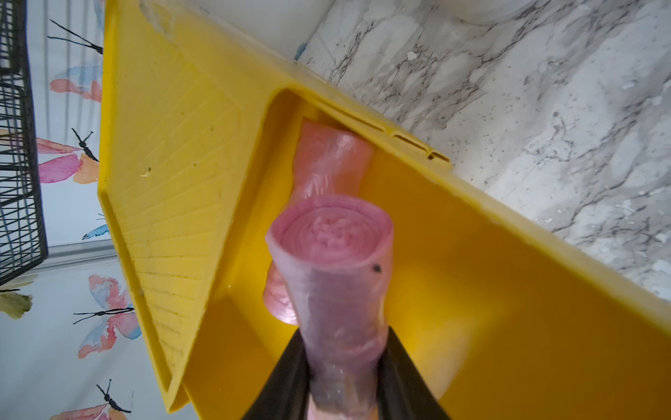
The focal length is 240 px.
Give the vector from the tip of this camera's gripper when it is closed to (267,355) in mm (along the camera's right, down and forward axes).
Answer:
(-55, 56, 87)

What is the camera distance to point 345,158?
0.350ft

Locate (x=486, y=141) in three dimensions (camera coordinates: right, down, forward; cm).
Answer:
(14.3, -6.0, 22.5)

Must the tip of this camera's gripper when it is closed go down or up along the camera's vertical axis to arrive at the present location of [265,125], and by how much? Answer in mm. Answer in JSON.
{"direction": "up", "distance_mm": 73}

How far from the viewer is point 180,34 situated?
0.10 meters

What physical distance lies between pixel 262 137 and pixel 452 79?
0.796 ft

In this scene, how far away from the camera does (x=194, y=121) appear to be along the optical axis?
98 millimetres

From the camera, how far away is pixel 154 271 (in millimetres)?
150

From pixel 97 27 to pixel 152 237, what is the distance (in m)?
0.25

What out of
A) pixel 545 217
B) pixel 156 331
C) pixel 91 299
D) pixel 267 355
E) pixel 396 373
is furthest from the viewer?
pixel 91 299

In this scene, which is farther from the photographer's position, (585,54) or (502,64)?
(502,64)

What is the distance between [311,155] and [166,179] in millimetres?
82

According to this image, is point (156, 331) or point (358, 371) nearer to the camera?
point (358, 371)

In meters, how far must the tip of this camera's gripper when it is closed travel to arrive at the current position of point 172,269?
0.10

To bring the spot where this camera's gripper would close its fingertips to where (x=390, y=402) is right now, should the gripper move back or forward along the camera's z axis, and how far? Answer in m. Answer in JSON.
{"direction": "back", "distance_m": 0.032}

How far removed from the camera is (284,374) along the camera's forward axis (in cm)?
7.0

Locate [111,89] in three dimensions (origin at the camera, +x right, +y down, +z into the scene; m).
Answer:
(-0.173, -0.085, 0.179)

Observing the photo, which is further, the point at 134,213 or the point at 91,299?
the point at 91,299

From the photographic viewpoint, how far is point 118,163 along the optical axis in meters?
0.19

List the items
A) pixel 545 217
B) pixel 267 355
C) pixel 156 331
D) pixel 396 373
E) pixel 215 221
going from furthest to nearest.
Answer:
pixel 545 217
pixel 267 355
pixel 156 331
pixel 215 221
pixel 396 373

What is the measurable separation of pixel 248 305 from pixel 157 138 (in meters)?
0.13

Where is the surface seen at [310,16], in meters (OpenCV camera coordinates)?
(-0.038, -0.250, 0.328)

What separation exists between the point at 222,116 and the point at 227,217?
3.4 centimetres

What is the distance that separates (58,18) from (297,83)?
328 millimetres

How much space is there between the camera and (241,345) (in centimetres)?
18.0

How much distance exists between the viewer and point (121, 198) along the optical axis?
0.619 feet

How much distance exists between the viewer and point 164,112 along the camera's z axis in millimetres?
119
